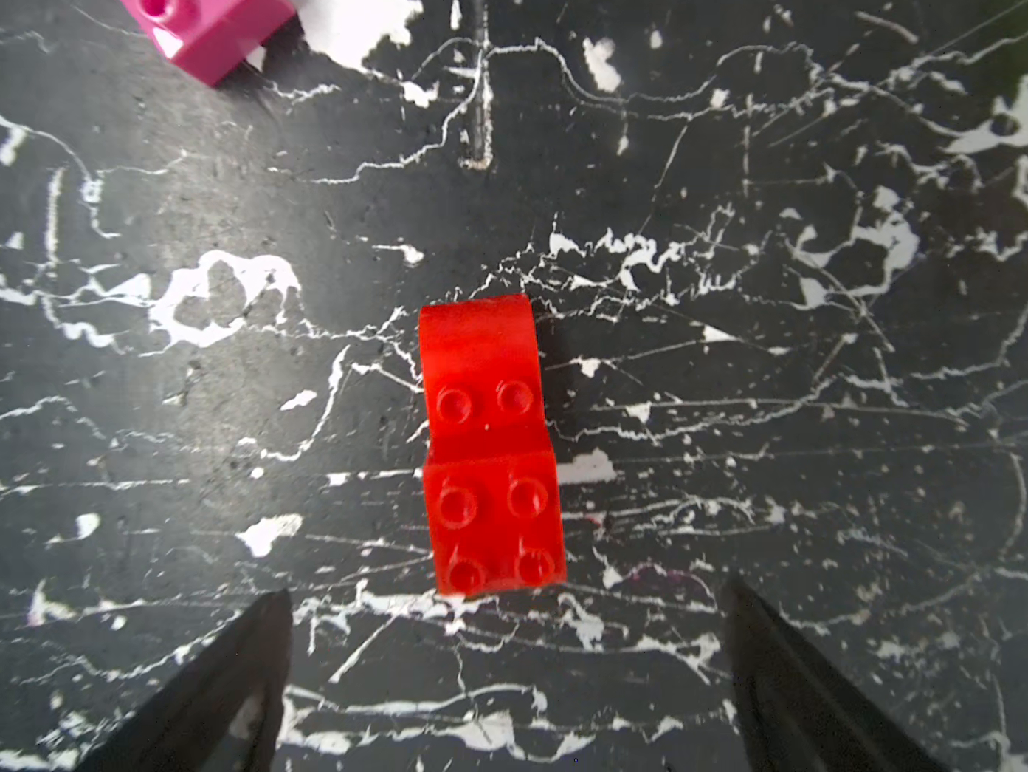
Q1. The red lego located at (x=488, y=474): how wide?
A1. ~0.030 meters

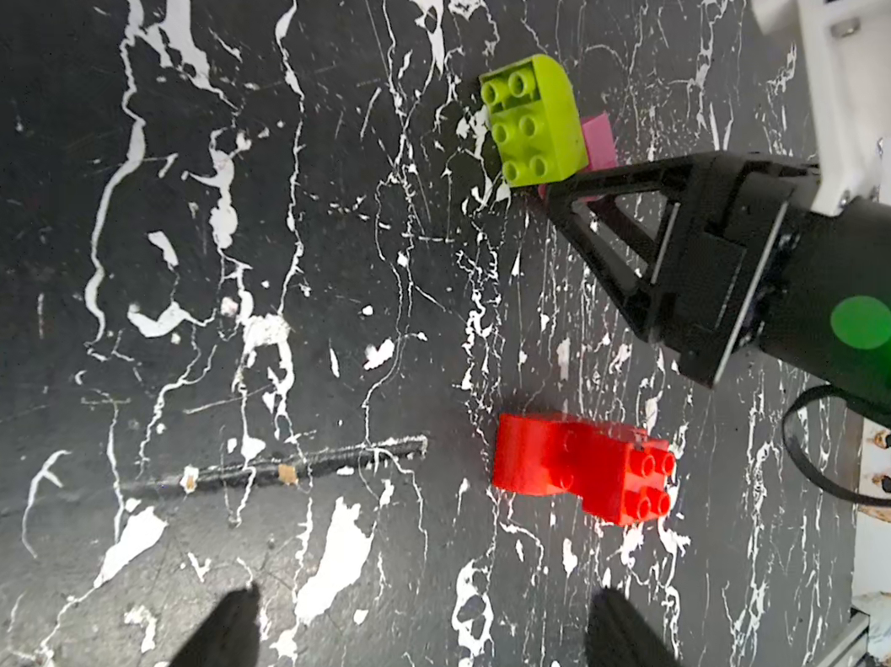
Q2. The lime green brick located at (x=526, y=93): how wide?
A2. ~0.037 meters

